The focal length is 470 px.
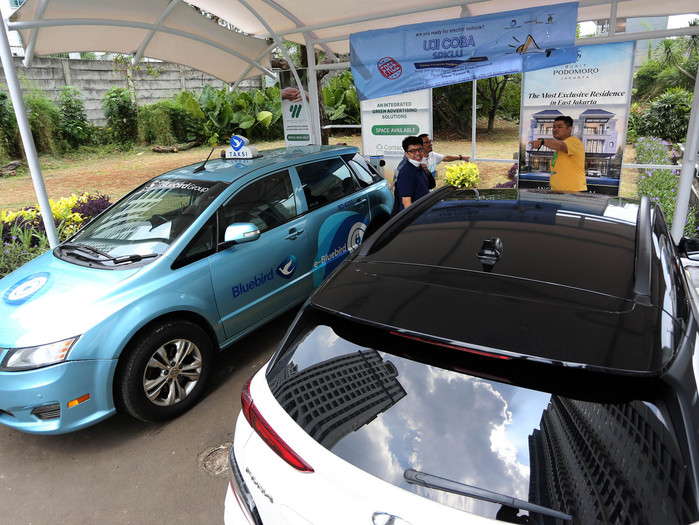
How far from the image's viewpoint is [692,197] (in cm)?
821

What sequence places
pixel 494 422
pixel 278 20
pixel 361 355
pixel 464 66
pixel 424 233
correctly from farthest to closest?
pixel 278 20 → pixel 464 66 → pixel 424 233 → pixel 361 355 → pixel 494 422

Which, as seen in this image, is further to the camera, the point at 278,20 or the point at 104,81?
the point at 104,81

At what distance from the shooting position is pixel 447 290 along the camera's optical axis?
5.98ft

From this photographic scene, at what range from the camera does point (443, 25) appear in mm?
5838

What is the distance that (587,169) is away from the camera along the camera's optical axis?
237 inches

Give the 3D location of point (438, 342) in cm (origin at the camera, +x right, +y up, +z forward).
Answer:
(29, -26, 156)

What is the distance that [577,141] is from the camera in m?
5.35

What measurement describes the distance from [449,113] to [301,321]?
58.6 ft

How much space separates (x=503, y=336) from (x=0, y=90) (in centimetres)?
1847

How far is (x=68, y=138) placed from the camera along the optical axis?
16.5 m

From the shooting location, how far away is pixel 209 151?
18987 millimetres

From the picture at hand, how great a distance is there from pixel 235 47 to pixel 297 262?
17.0ft

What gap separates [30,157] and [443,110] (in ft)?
51.9

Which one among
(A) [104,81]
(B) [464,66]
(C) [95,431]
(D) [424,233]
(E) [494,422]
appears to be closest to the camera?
(E) [494,422]

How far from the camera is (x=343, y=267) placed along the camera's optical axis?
2.23 meters

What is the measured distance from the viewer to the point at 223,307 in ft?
12.1

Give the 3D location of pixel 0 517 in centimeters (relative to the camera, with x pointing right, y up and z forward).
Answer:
(-208, -152, 273)

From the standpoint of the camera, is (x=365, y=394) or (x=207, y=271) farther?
(x=207, y=271)

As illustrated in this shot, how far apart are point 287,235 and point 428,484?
3.04m

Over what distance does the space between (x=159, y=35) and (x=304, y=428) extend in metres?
7.08

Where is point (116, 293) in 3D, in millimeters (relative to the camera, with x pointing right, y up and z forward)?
(-1565, -209, 3107)

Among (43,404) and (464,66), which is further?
(464,66)
